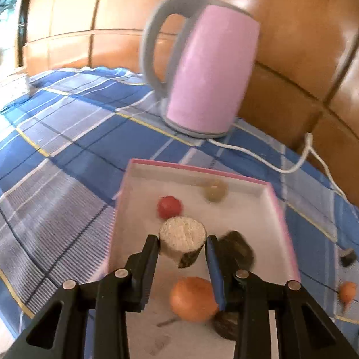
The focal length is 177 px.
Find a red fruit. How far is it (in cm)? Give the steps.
Location: (169, 207)
Opposite edges: (156, 211), (181, 202)
Apparent span = √((181 - 156)² + (211 - 202)²) = 27 px
Real span ≈ 2.7 cm
Depth = focal length · real span / apparent span = 177 · 2.7 / 27 = 17.7 cm
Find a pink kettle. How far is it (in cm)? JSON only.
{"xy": [205, 71], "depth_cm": 21.4}
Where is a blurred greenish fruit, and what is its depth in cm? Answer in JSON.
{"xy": [215, 191], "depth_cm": 21.0}
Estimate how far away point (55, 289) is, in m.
0.12
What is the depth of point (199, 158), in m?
0.27
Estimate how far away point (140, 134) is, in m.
0.28
